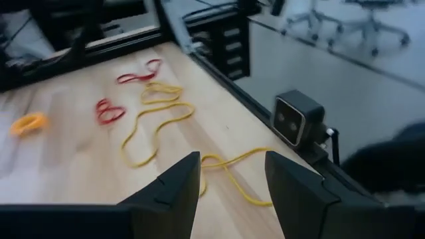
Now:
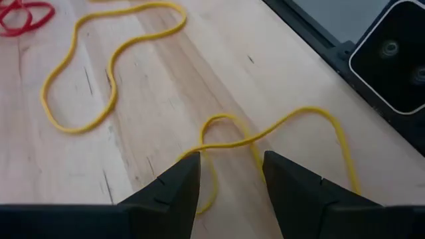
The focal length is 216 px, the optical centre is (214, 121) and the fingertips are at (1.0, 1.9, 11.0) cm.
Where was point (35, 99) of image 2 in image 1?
[116, 151]
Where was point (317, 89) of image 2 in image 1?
[262, 140]
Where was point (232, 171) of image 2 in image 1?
[214, 179]
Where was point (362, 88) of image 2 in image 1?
[280, 136]
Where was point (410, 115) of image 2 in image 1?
[299, 146]
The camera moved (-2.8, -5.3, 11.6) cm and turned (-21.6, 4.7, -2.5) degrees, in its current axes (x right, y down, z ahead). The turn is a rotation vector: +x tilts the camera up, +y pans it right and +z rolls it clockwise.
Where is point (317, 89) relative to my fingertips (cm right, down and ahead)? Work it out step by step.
Same point in image 1: (262, 140)
Lens distortion: small
Without the rotation = (262, 140) rotated by (21.6, -4.7, 2.5) degrees = (246, 59)
Parallax in x = 246 - 317 = -71 px
Pixels from centre = 246 - 214 = 32 px
Depth = (focal length * move right - pixels from centre * move ahead) / parallax = (216 * (-2.8) - 32 * 11.6) / (-71) = (-604.8 - 371.2) / (-71) = -976 / (-71) = 13.7 cm
Right of the camera = (x - centre x) * depth / focal length = (317 - 214) * 13.7 / 216 = 6.5 cm
Down from the camera = (y - centre y) * depth / focal length = (89 - 121) * 13.7 / 216 = -2.0 cm
Offset = (right, down, depth) - fingertips = (6.5, -2.0, 13.7) - (1.0, 1.9, 11.0) = (5.5, -3.9, 2.7) cm
Between the fingers? no
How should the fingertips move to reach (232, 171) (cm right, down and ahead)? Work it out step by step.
Same point in image 1: (214, 179)
Lens distortion: small
Without the rotation = (214, 179) rotated by (21.6, -4.7, 2.5) degrees = (196, 96)
Parallax in y = 96 - 171 = -75 px
Pixels from centre = 96 - 121 = -25 px
Depth = (focal length * move down - pixels from centre * move ahead) / parallax = (216 * (-5.3) - (-25) * 11.6) / (-75) = (-1144.8 - (-290)) / (-75) = -854.8 / (-75) = 11.4 cm
Right of the camera = (x - centre x) * depth / focal length = (232 - 214) * 11.4 / 216 = 1.0 cm
Down from the camera = (y - centre y) * depth / focal length = (171 - 121) * 11.4 / 216 = 2.6 cm
Offset = (right, down, depth) - fingertips = (1.0, 2.6, 11.4) - (1.0, 1.9, 11.0) = (0.0, 0.7, 0.4) cm
Between the fingers? yes
